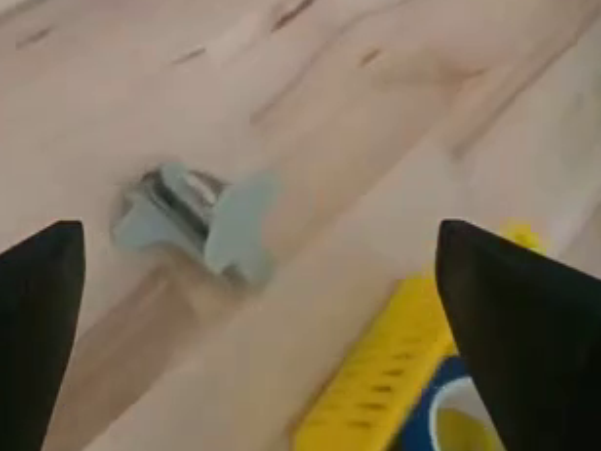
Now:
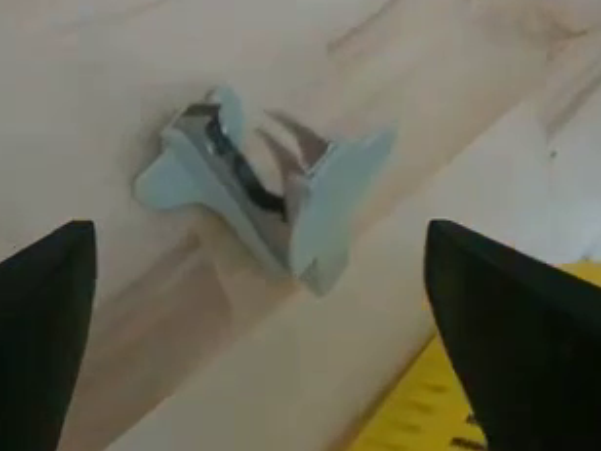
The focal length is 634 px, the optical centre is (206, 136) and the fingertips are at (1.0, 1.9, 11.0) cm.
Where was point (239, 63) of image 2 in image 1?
[180, 139]
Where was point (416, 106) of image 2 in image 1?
[331, 151]
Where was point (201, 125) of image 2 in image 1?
[150, 186]
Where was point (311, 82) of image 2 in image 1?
[239, 146]
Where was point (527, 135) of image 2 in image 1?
[436, 160]
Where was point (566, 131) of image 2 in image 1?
[475, 153]
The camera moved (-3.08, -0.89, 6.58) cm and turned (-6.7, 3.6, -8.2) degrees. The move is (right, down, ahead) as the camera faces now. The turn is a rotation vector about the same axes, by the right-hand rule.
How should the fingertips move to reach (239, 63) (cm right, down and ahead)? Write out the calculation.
Same point in image 1: (180, 139)
Lens distortion: small
With the camera's turn undone = (180, 139) rotated by (6.7, -3.6, 8.2) degrees = (145, 58)
Parallax in x = 145 − 239 = -94 px
Pixels from centre = 145 − 206 = -61 px
Depth = (focal length × move right − pixels from centre × move ahead) / parallax = (634 × (-3.08) − (-61) × 6.58) / (-94) = (-1952.72 − (-401.38)) / (-94) = -1551.34 / (-94) = 16.5 cm
Right of the camera = (x − centre x) × depth / focal length = (239 − 206) × 16.5 / 634 = 0.9 cm
Down from the camera = (y − centre y) × depth / focal length = (63 − 136) × 16.5 / 634 = -1.9 cm
Offset = (right, down, depth) − fingertips = (0.9, -1.9, 16.5) − (1.0, 1.9, 11.0) = (-0.1, -3.8, 5.5) cm
Between the fingers? no
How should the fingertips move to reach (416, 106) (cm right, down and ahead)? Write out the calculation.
Same point in image 1: (331, 151)
Lens distortion: small
With the camera's turn undone = (331, 151) rotated by (6.7, -3.6, 8.2) degrees = (292, 92)
Parallax in x = 292 − 416 = -124 px
Pixels from centre = 292 − 206 = 86 px
Depth = (focal length × move right − pixels from centre × move ahead) / parallax = (634 × (-3.08) − 86 × 6.58) / (-124) = (-1952.72 − 565.88) / (-124) = -2518.6 / (-124) = 20.3 cm
Right of the camera = (x − centre x) × depth / focal length = (416 − 206) × 20.3 / 634 = 6.7 cm
Down from the camera = (y − centre y) × depth / focal length = (106 − 136) × 20.3 / 634 = -1.0 cm
Offset = (right, down, depth) − fingertips = (6.7, -1.0, 20.3) − (1.0, 1.9, 11.0) = (5.7, -2.9, 9.3) cm
Between the fingers? no
